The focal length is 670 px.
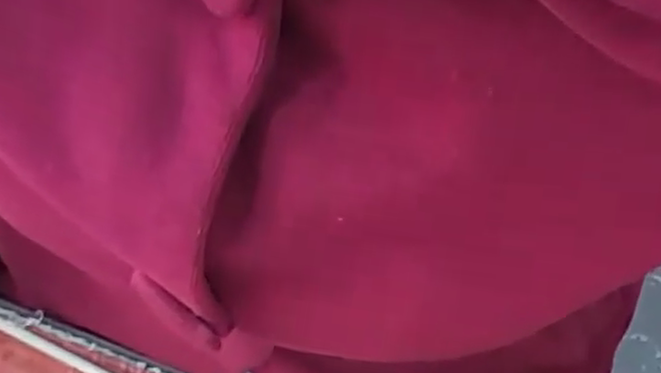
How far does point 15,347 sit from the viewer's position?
0.351m

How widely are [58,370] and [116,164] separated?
20.8 centimetres

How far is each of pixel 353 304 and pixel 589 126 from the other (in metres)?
0.095

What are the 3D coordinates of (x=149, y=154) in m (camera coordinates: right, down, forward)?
(-0.047, -0.008, 0.181)

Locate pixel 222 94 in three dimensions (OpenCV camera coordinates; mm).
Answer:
(-27, -22, 173)

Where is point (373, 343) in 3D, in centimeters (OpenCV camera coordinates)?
(1.5, 5.3, 22.0)

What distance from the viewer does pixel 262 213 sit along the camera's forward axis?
18.6 cm

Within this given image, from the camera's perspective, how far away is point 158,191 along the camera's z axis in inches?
7.14

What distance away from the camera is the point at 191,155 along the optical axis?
178 millimetres

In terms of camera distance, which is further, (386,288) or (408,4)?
(386,288)

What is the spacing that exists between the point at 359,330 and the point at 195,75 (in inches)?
3.74

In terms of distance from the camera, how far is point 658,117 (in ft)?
0.452

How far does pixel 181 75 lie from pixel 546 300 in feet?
0.411

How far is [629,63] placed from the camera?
0.126m

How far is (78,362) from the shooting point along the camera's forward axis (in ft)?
1.134

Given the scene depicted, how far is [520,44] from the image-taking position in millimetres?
138

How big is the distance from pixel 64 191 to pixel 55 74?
3.3 cm

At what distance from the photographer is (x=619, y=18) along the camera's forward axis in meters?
0.121

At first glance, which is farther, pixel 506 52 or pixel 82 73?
pixel 82 73

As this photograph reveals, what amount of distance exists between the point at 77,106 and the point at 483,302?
129 mm
